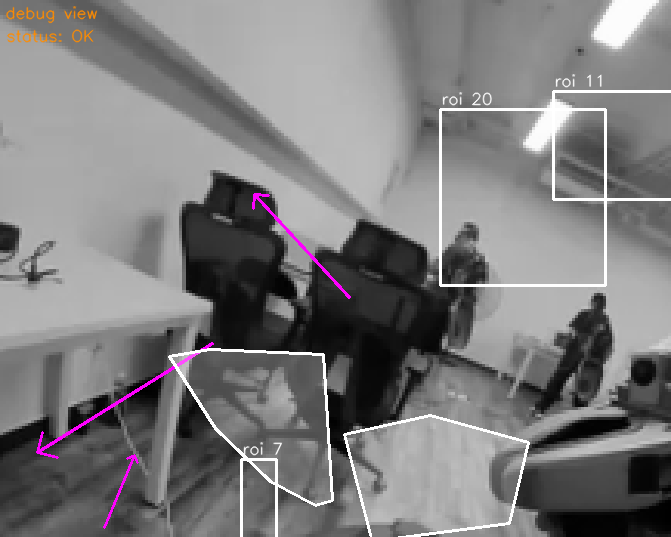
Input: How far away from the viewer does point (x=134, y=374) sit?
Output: 5.8 feet
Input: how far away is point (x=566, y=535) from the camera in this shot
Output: 0.5 feet
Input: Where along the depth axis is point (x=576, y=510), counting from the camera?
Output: 0.4 feet
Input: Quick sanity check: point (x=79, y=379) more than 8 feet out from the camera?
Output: nope
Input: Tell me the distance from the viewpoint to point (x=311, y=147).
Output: 8.4 feet
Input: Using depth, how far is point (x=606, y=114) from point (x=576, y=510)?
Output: 16.5 feet
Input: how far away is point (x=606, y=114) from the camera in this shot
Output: 12.1 feet
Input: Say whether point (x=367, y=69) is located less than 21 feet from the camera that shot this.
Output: yep
